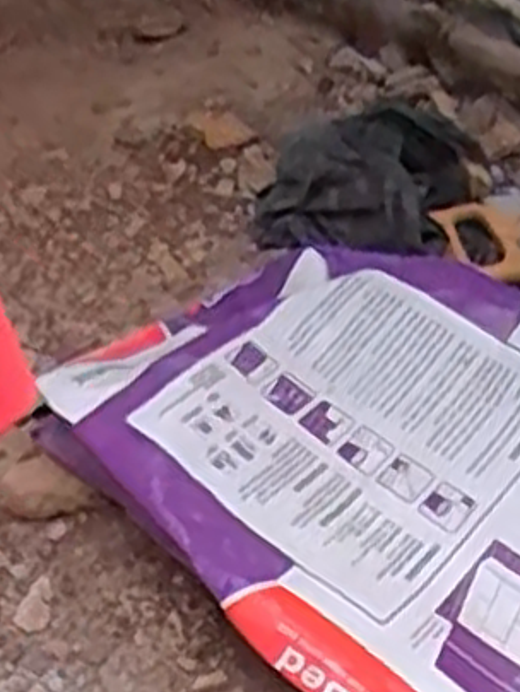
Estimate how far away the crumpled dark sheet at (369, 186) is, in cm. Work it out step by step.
Edges: (274, 173), (483, 181)
Real size ≈ 21.7 cm
Size in the image = √((483 − 274)² + (181 − 173)²) = 209 px
Focal length ≈ 1140 px
Depth = focal length × real size ÷ size in the image = 1140 × 21.7 ÷ 209 = 118.4 cm
